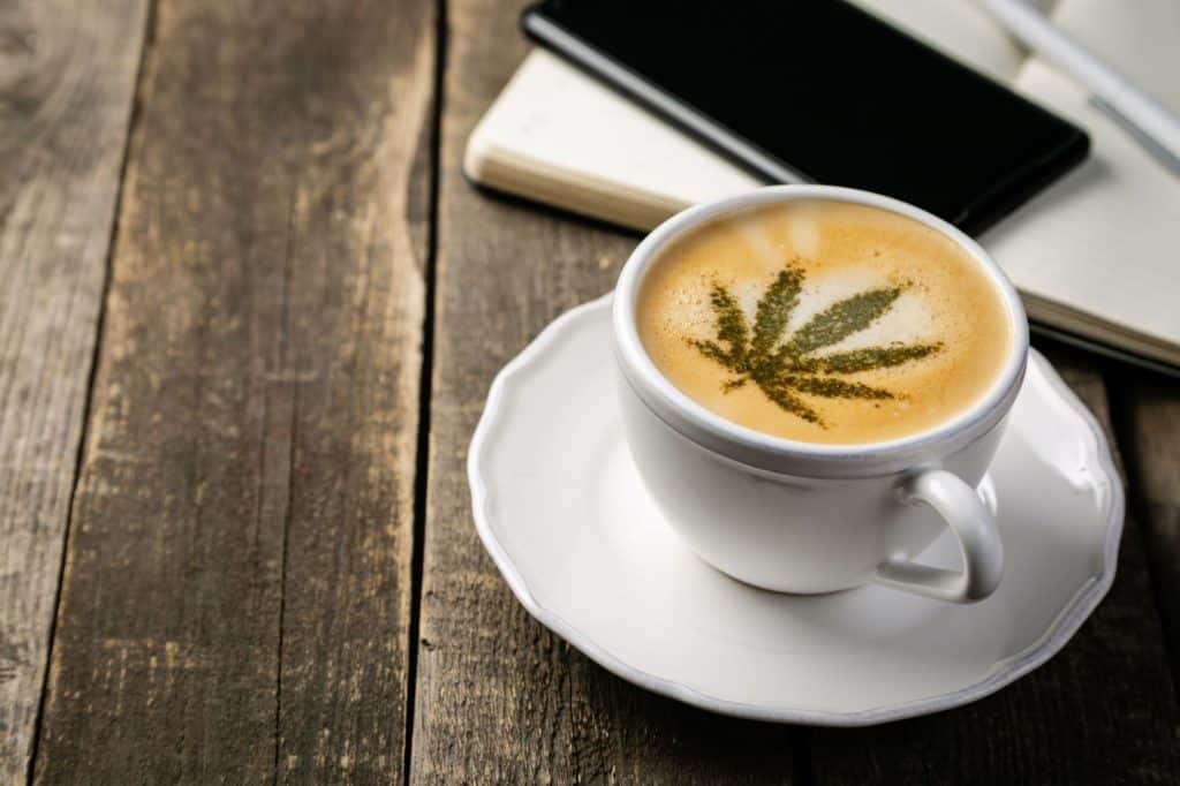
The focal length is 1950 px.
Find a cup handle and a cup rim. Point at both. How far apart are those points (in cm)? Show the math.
Cup handle: at (967, 534), depth ≈ 42.8 cm
Cup rim: at (785, 447), depth ≈ 43.2 cm
Offset across the image ≈ 4.4 cm
Depth offset = 43.2 − 42.8 = 0.4 cm
Total distance = √(offset across the image² + depth offset²) = √(4.4² + 0.4²) = 4.4 cm
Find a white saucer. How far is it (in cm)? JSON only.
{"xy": [747, 630], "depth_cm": 47.0}
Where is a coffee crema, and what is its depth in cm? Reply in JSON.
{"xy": [823, 320], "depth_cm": 47.4}
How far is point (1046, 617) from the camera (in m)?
0.47
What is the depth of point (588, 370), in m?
0.53
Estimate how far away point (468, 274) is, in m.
0.60
